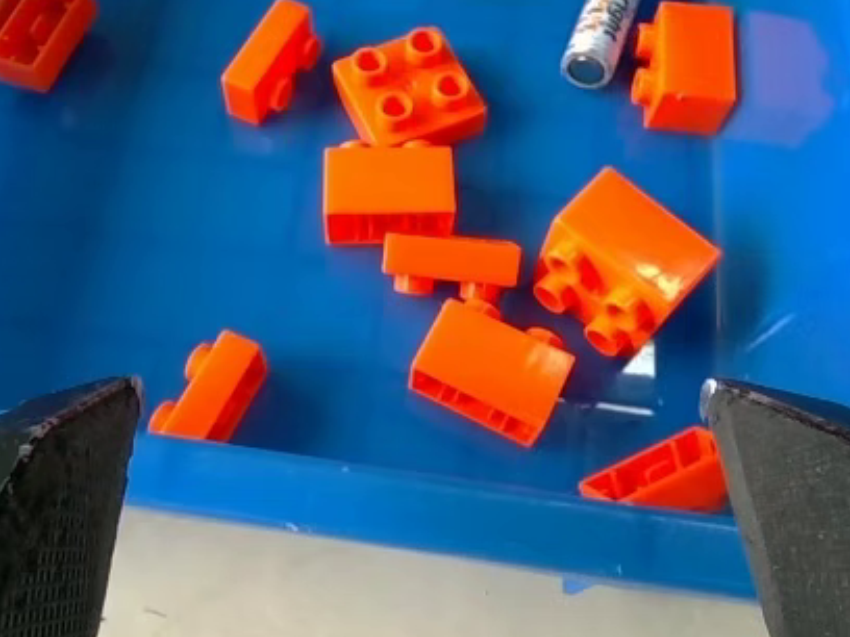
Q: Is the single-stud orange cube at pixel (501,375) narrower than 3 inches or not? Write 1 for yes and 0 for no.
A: 1
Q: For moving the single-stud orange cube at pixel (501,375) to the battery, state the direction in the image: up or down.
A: Up.
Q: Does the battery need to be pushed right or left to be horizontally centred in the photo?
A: Left.
